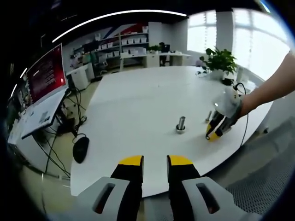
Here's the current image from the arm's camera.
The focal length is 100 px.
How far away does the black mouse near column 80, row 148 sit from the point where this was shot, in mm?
264 millimetres
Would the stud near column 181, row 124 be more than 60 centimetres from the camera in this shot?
Nope
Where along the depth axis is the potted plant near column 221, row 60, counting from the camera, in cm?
67.6 centimetres
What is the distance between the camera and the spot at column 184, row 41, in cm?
338.4 centimetres
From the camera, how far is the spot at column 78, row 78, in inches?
93.2 inches
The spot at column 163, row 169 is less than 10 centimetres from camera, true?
Nope
